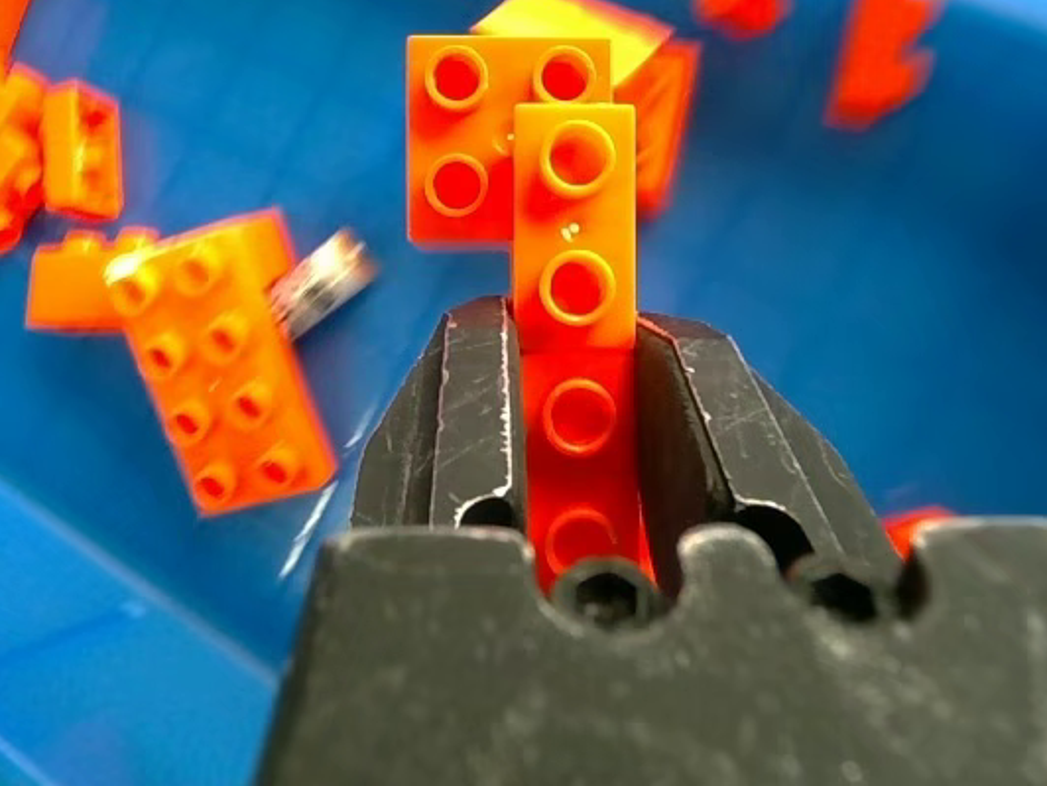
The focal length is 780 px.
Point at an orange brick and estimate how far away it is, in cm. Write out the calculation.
Position in the image: (469, 81)
Edge pixels: (508, 38), (508, 241)
Size in pixels = 241 − 38 = 203 px
True size ≈ 3.0 cm
Depth = focal length × true size / size in pixels = 780 × 3.0 / 203 = 11.5 cm
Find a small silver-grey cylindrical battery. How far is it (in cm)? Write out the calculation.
Position in the image: (337, 268)
Edge pixels: (277, 318), (365, 248)
Size in pixels = √((365 − 277)² + (318 − 248)²) = 112 px
True size ≈ 2.4 cm
Depth = focal length × true size / size in pixels = 780 × 2.4 / 112 = 16.7 cm
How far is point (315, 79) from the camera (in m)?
0.188
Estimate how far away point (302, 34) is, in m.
0.191
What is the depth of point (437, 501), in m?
0.064
